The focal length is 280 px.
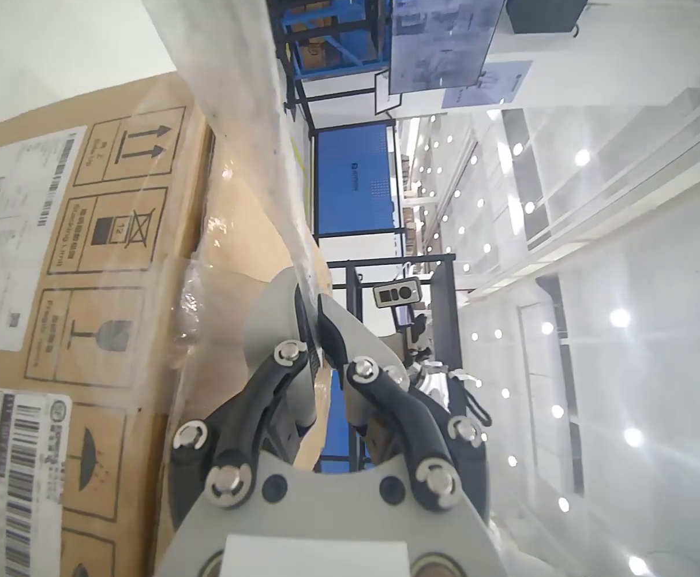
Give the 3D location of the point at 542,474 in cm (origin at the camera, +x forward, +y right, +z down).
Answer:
(439.0, 316.1, 304.6)

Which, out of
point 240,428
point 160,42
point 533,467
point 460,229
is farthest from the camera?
point 460,229

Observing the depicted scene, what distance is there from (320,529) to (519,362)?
5913 mm

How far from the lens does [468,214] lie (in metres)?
5.608

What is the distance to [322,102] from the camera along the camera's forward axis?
3.358 m

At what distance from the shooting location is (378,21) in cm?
202.1

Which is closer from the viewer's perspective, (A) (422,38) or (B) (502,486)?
(A) (422,38)

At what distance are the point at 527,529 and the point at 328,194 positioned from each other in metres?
6.245

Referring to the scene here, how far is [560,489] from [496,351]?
2.351m

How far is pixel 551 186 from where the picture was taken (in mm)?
4161

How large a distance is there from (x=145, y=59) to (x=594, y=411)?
554.3 centimetres

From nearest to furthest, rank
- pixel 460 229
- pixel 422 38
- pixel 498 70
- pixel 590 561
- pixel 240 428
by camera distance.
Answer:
pixel 240 428 < pixel 422 38 < pixel 498 70 < pixel 590 561 < pixel 460 229

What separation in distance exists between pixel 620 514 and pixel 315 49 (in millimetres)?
6742

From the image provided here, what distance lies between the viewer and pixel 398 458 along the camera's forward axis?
2.52 inches

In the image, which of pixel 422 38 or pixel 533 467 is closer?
pixel 422 38

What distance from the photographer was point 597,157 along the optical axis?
3675 mm

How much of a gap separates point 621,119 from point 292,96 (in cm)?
407.5

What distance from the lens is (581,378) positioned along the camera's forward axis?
4.065 m

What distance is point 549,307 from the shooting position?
4575 millimetres

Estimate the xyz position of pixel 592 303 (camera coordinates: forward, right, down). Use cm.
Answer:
(403.5, 354.7, 21.2)

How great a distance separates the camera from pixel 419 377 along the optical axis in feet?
1.266

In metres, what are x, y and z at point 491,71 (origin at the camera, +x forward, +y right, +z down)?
(2.921, 1.513, -2.319)
